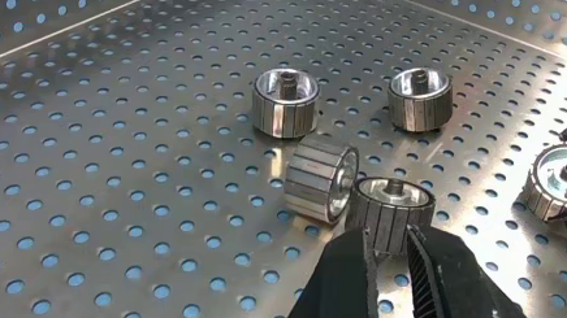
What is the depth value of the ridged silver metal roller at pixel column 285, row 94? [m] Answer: 0.28 meters
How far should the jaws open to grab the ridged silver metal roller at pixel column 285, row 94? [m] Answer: 0.03 meters
